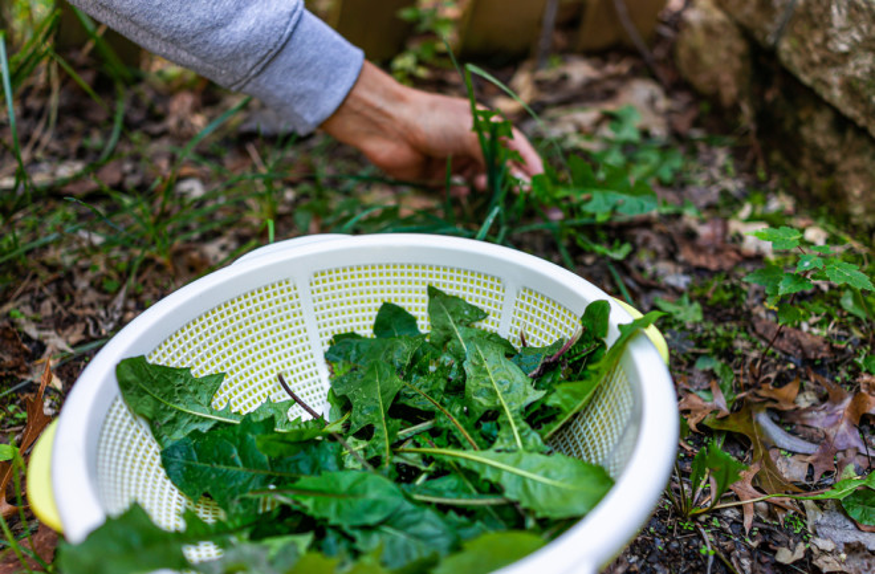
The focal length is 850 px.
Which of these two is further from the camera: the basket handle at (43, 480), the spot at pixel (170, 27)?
spot at pixel (170, 27)
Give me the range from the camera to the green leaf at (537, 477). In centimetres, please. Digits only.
40.5
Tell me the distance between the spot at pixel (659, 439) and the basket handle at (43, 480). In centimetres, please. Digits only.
27.9
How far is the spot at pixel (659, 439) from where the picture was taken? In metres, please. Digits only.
0.380
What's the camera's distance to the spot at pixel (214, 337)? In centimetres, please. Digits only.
49.8
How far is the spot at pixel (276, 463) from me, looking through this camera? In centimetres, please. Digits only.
43.3
